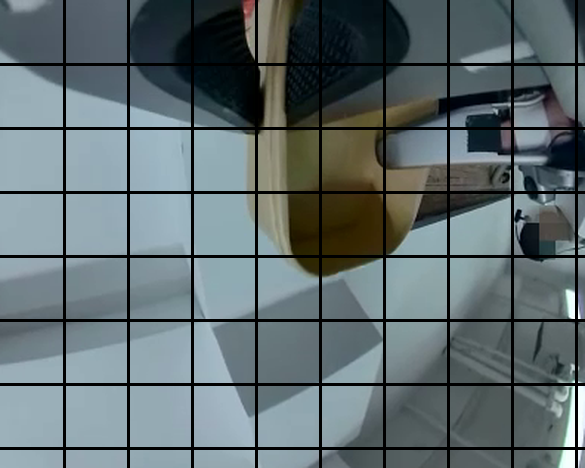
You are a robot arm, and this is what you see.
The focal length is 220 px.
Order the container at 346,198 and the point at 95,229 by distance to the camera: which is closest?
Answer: container at 346,198
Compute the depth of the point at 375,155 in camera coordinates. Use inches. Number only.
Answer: 6.3
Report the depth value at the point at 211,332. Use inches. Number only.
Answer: 17.9
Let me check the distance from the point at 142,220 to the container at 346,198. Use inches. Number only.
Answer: 20.8
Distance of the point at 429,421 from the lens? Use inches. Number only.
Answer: 64.5
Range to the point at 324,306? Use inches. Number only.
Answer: 23.0
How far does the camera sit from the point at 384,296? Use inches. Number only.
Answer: 38.0
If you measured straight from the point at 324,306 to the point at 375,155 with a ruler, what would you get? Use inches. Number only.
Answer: 19.5
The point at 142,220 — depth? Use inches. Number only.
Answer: 19.2
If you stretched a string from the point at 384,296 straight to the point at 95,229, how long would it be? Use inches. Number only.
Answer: 42.8
